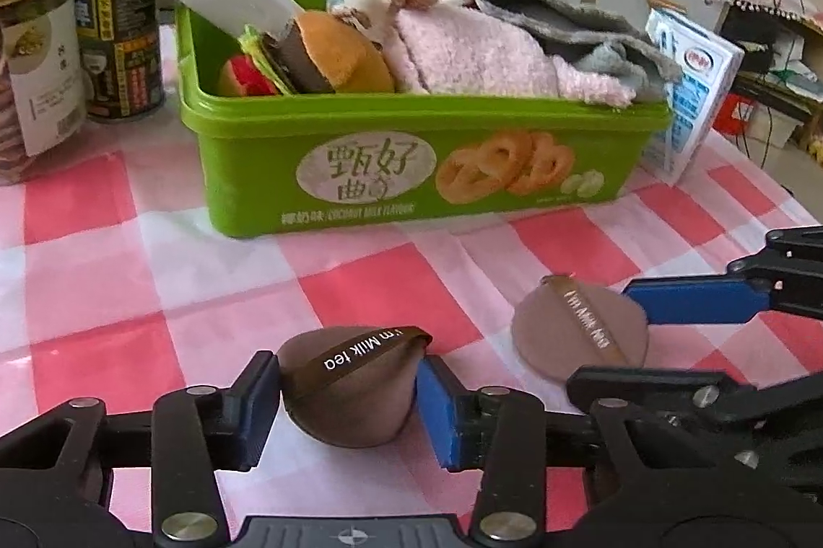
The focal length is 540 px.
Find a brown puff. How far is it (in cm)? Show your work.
Location: (350, 384)
Edge pixels: (355, 326), (355, 448)
Size in pixels = 448 - 326 = 122 px
True size ≈ 3.5 cm
Depth = focal length * true size / size in pixels = 540 * 3.5 / 122 = 15.5 cm
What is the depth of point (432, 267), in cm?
22.8
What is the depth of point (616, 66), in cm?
22.2
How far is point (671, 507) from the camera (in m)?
0.056
